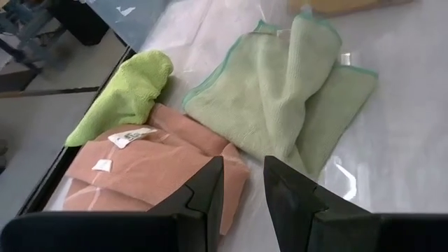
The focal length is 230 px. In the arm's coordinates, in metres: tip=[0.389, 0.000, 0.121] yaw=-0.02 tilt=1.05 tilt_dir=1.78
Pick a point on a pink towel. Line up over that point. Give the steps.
Pink towel: at (150, 171)
Where the gripper would land: (289, 230)
Offset right in the image ≈ -0.113 m
Offset up in the image ≈ 0.049 m
Image right, in the arm's axes = (cos(yaw), sin(yaw)) = (cos(-0.02), sin(-0.02)) = (1.000, -0.020)
Image up, in the arm's axes = (-sin(yaw), cos(yaw)) = (0.020, 1.000)
Move = offset right × image right + offset up × image up = -0.113 × (1.000, -0.020) + 0.049 × (0.020, 1.000) = (-0.112, 0.051) m
Target = tip + move = (0.389, 0.000) + (-0.112, 0.051) = (0.277, 0.051) m
Distance to move = √((-0.112)² + 0.051²) = 0.123 m
Lined up already (within 0.02 m)? 0.123 ≥ 0.02, so no
